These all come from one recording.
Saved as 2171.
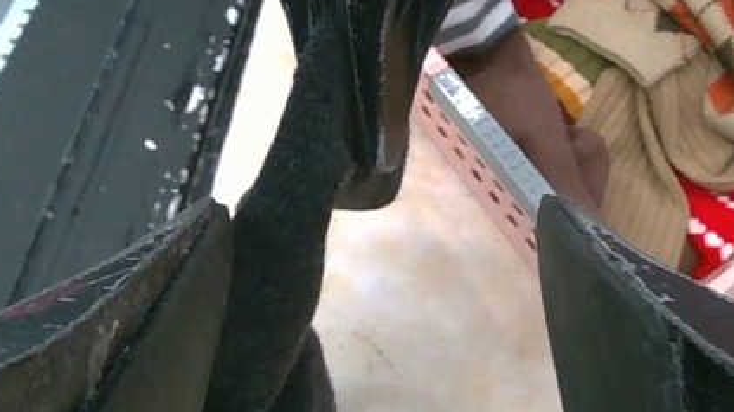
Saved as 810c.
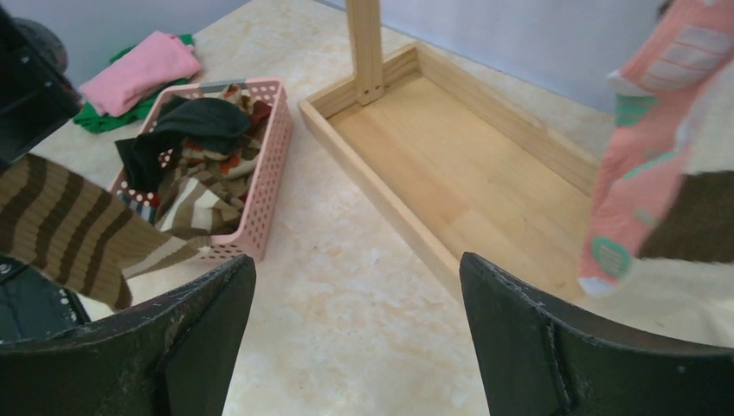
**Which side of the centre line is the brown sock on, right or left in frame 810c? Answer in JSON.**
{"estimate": "left"}

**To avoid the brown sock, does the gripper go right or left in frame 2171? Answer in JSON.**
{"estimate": "left"}

